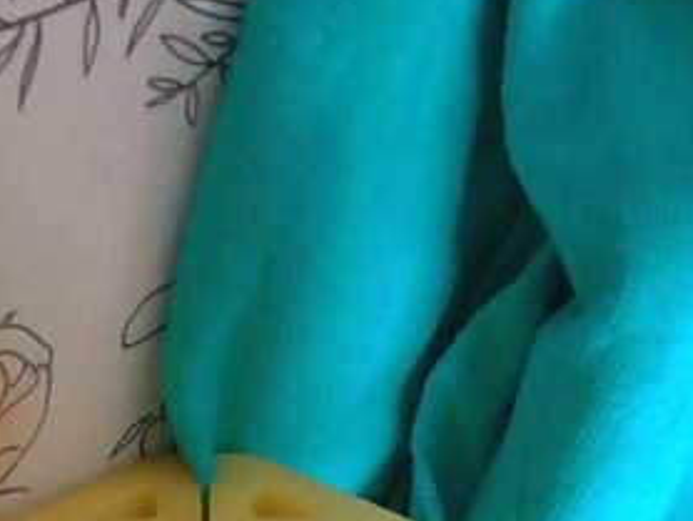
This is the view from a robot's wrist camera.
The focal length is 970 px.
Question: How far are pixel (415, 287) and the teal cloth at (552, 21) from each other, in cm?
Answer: roughly 2.8cm

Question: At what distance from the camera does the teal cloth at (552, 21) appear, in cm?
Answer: roughly 9.4cm

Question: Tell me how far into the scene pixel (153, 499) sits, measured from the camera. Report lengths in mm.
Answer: roughly 83mm

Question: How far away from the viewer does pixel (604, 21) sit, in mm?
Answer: roughly 96mm

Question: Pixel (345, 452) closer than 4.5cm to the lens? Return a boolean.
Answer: false

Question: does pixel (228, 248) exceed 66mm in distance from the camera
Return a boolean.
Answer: true

